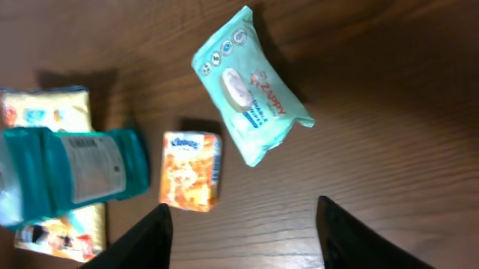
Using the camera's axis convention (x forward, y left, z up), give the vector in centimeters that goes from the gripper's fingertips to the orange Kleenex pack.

(14.1, 4.4, 2.0)

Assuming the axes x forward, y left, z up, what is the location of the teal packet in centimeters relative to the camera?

(20.2, -1.9, 2.1)

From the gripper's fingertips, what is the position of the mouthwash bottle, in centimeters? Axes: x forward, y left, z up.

(9.4, 13.2, 0.6)

